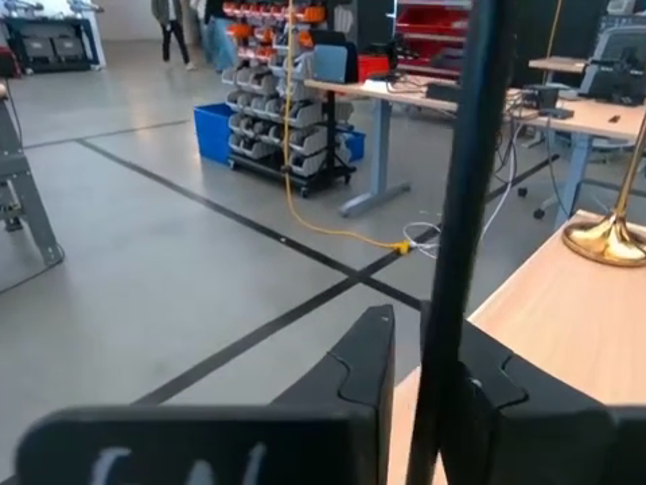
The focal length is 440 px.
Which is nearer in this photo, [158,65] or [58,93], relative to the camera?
[58,93]

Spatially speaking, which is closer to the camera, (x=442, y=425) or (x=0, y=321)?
(x=442, y=425)

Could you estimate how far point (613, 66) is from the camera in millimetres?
2053

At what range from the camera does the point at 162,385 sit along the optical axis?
156.9 cm

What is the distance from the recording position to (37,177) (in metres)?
3.38

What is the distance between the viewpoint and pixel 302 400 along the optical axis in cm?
6.1

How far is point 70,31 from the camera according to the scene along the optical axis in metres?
6.18

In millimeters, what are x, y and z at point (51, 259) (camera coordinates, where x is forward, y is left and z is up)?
(2290, 1329, -83)

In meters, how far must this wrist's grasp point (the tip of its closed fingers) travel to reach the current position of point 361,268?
2.14

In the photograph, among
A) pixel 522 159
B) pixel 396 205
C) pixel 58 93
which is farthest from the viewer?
pixel 58 93

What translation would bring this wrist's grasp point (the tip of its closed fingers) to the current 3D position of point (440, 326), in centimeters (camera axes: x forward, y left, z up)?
(-3.8, 0.3, 0.6)

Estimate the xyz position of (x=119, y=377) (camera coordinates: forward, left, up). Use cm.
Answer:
(161.0, 71.4, -47.8)

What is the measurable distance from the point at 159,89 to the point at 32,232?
3.95 metres

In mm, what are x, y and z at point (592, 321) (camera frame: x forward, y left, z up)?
(239, -159, -46)

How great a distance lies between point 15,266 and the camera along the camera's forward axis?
90.03 inches

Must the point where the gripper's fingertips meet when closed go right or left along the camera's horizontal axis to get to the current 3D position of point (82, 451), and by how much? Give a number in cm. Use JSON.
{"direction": "left", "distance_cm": 4.1}

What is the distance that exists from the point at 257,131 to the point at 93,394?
207.3cm

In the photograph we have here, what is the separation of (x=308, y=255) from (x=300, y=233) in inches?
10.13

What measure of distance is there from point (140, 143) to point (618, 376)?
4.41 metres

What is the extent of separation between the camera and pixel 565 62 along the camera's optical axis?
371.7cm

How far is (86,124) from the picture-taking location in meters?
4.54

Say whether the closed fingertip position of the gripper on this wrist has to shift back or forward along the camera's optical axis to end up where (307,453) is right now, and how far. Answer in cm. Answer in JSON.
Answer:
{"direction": "back", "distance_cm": 7.2}

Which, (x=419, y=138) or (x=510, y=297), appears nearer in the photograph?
(x=510, y=297)

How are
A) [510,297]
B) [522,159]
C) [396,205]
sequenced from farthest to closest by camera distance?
[522,159], [396,205], [510,297]

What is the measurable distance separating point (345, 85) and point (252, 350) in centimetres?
149.9

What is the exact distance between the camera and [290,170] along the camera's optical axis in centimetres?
300.6

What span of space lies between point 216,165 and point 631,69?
288.2cm
